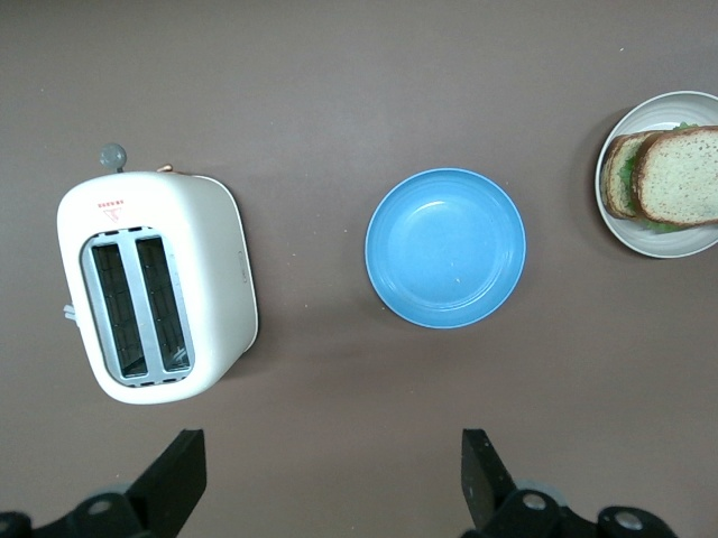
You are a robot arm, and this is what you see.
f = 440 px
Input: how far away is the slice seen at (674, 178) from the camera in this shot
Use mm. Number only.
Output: 485
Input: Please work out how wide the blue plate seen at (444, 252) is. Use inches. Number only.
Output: 7.8
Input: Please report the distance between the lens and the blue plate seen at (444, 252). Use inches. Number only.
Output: 21.8
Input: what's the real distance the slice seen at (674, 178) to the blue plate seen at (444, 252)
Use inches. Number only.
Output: 10.6
